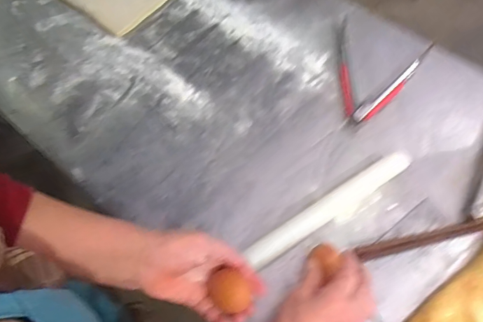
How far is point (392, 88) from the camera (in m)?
0.645
